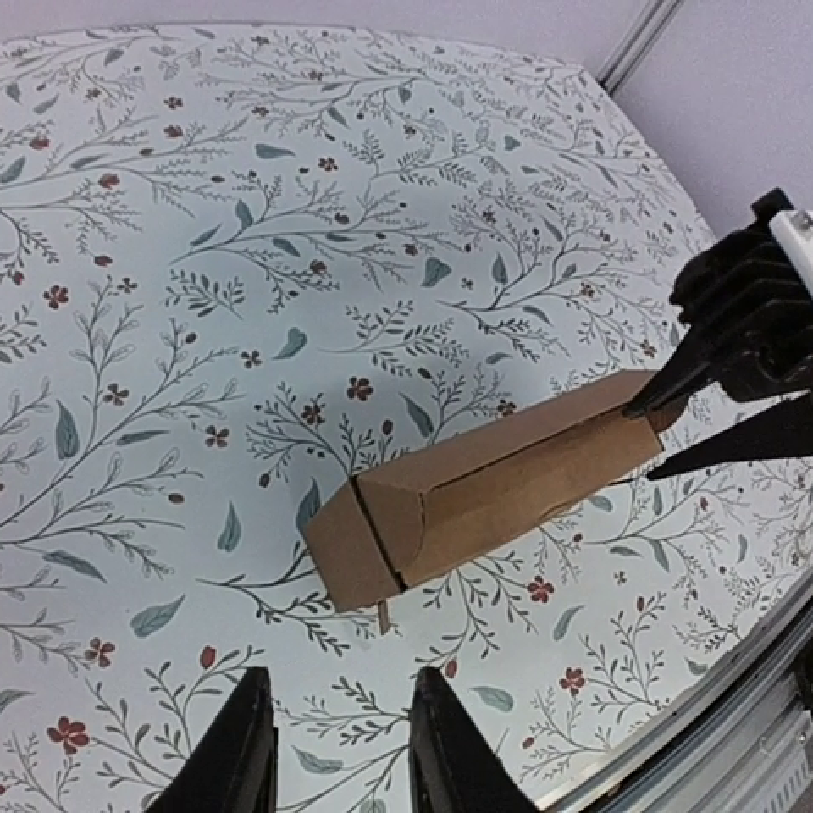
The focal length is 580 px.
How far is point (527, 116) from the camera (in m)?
0.572
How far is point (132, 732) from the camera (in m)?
0.236
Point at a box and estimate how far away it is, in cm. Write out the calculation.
Pixel: (483, 498)
Opposite edges: (474, 429), (520, 534)
Size in pixels = sqrt((520 - 474)**2 + (534 - 429)**2) = 115 px
Actual size ~ 5.1 cm
Depth = focal length * actual size / size in pixels = 580 * 5.1 / 115 = 25.7 cm
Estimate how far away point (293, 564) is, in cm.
29.6
